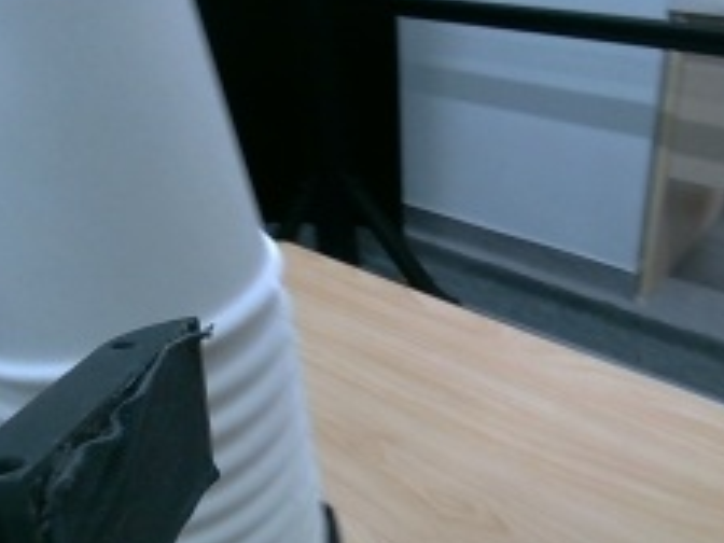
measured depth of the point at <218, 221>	17 centimetres
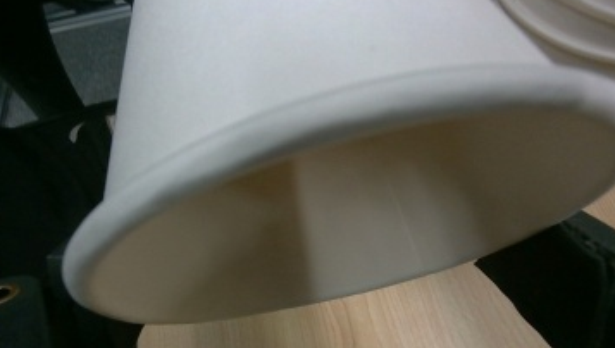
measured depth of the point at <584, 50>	12 centimetres
